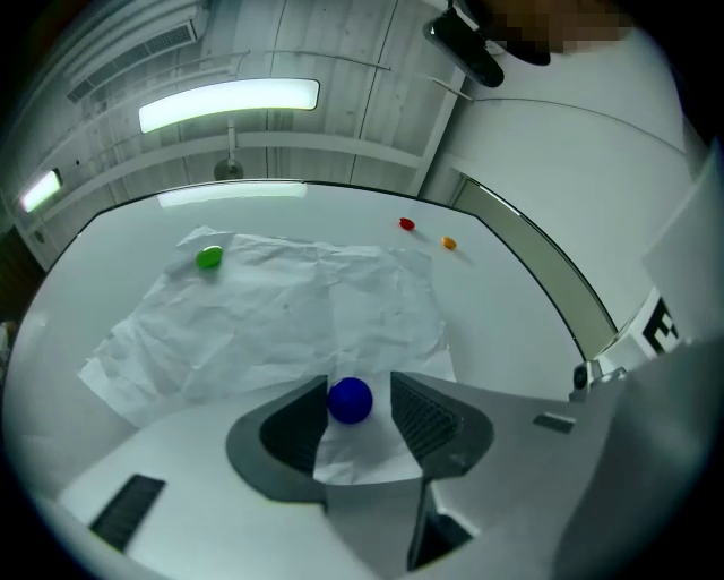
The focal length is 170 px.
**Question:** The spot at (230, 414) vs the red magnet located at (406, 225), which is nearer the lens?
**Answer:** The nearer one is the spot at (230, 414).

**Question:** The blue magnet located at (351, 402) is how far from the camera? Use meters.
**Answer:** Close to 0.091 meters.

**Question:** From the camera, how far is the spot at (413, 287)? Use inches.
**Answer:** Depth: 7.4 inches.

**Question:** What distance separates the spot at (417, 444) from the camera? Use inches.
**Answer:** The depth is 2.5 inches.

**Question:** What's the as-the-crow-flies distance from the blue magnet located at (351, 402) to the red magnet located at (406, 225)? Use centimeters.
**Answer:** Somewhere around 27.2 centimeters.

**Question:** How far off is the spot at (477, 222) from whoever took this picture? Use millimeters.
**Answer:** Around 471 millimeters.

